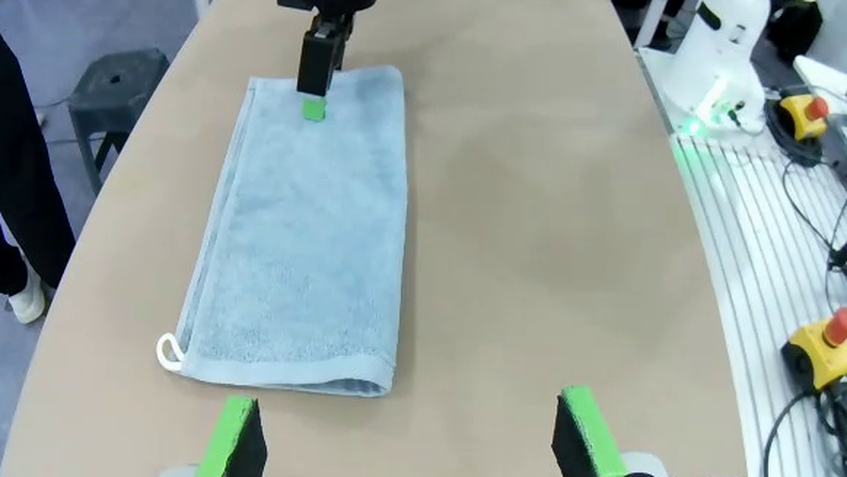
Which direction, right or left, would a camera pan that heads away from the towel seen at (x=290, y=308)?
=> Right.
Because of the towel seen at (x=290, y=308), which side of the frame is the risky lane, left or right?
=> Left.
